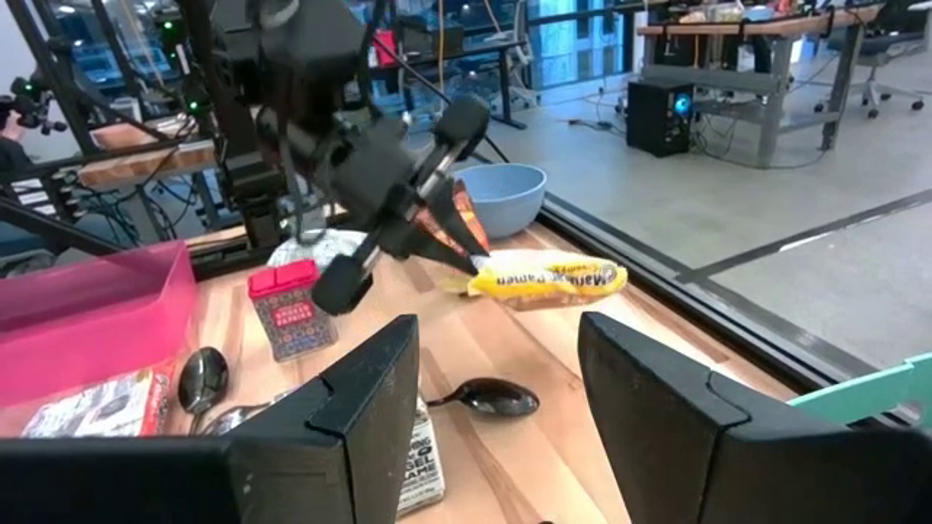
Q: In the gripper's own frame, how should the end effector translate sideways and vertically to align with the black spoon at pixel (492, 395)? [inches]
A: Go 0.5 in right and 6.9 in down.
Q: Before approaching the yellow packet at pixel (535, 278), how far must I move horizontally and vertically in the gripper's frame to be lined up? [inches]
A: It's 1.5 in right and 3.0 in down.
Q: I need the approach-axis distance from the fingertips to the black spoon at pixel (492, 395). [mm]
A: 213 mm along the approach axis.
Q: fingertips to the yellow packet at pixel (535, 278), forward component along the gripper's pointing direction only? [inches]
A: Approximately 8.4 in.
